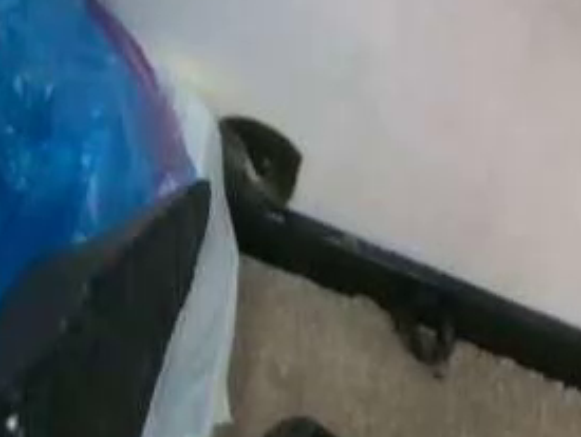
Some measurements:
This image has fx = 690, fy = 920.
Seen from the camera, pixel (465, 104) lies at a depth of 0.423 meters.
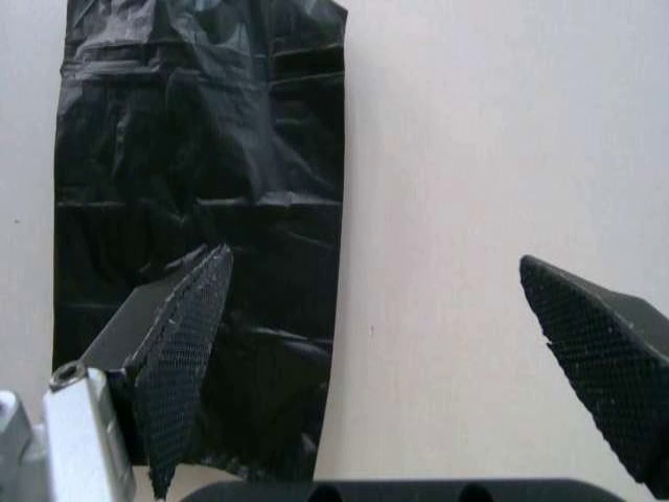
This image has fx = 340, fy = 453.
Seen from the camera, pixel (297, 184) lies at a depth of 0.373 meters.
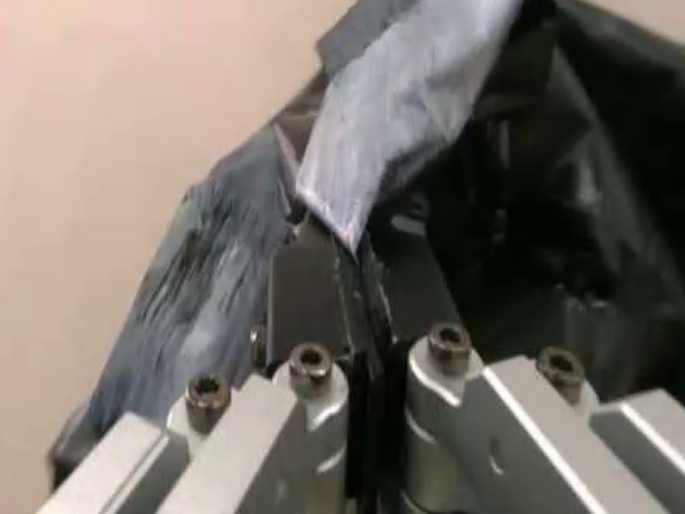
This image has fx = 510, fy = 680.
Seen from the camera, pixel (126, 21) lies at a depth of 0.432 meters.
